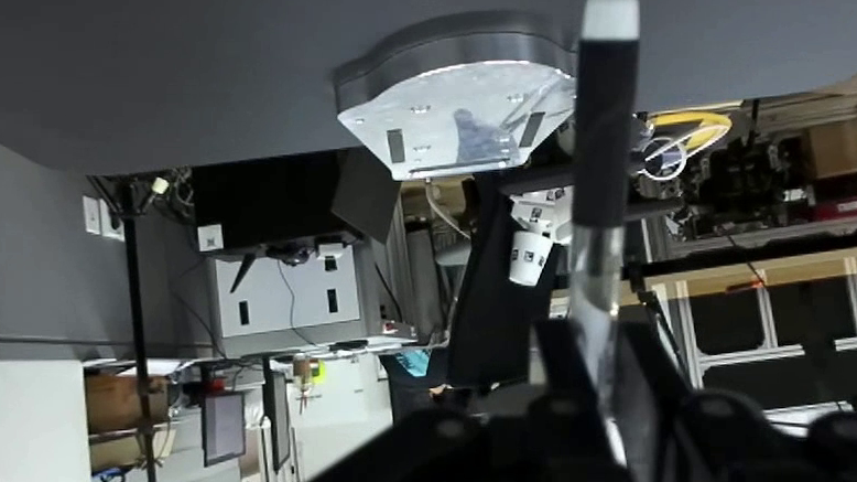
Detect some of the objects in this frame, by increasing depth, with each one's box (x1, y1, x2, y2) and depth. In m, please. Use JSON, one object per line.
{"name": "yellow cable", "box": [650, 110, 731, 152], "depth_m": 1.700}
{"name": "cardboard box", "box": [85, 375, 169, 433], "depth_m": 2.843}
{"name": "cardboard box", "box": [89, 427, 175, 474], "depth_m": 2.934}
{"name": "black monitor", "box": [200, 393, 246, 467], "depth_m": 3.597}
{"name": "black monitor", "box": [262, 356, 292, 470], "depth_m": 3.773}

